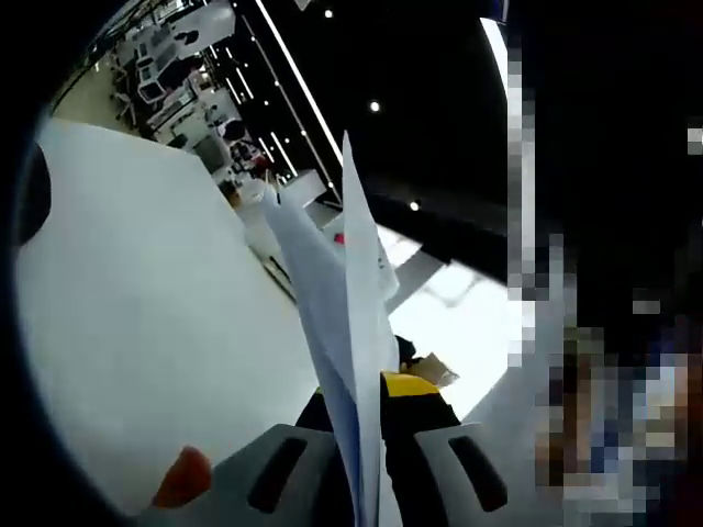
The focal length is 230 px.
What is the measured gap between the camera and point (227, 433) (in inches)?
3.98

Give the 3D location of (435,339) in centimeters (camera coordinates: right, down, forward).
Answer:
(79.3, 93.3, 272.5)

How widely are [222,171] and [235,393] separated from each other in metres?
2.303

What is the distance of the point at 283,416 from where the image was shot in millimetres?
185

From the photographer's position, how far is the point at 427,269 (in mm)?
3662

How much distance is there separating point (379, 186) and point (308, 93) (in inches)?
86.64

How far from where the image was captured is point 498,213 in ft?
8.070

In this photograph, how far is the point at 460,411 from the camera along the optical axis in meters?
1.930

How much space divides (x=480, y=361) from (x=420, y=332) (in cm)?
89.8

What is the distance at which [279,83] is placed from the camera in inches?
146.69

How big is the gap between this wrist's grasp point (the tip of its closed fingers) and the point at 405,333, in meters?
2.987

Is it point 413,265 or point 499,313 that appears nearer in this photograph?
point 499,313

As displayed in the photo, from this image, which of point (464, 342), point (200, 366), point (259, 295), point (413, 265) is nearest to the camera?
point (200, 366)

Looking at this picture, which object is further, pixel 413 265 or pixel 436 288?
pixel 413 265

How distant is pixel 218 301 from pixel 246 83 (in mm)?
7171

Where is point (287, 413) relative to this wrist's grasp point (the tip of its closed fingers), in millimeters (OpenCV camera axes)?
(-87, 105, 71)

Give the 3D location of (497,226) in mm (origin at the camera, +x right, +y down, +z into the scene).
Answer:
(1577, -486, 2602)

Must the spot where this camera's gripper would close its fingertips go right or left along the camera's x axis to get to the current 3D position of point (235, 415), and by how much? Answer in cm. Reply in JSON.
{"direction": "left", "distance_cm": 10.0}

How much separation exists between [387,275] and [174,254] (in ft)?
5.237

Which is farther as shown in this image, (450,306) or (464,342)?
(450,306)

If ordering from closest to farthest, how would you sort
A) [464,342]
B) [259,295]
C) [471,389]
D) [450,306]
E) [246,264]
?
[259,295] < [246,264] < [471,389] < [464,342] < [450,306]

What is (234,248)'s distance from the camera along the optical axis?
51.3 centimetres

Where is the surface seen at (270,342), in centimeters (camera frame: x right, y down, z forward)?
(-15.9, 12.0, 32.5)

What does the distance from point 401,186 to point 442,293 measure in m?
1.809

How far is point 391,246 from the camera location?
176.88 inches

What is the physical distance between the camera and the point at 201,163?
28.18 inches

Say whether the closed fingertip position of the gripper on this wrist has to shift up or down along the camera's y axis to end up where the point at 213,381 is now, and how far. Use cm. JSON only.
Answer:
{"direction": "down", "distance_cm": 4.0}
